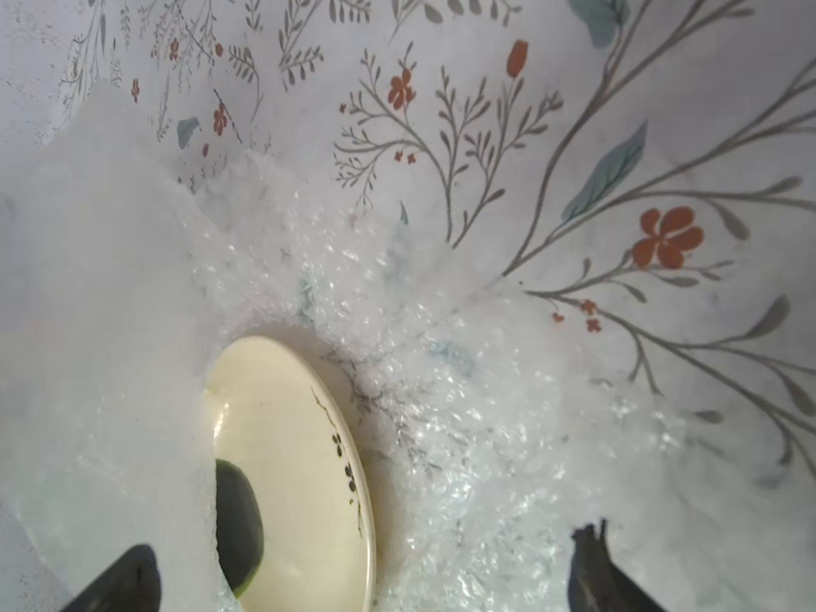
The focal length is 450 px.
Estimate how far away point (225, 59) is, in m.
0.265
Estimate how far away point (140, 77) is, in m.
0.356
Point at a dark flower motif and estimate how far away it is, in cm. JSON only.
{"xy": [674, 240], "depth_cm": 11.8}
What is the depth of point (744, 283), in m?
0.108
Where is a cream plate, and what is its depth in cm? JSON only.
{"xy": [291, 482], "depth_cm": 24.3}
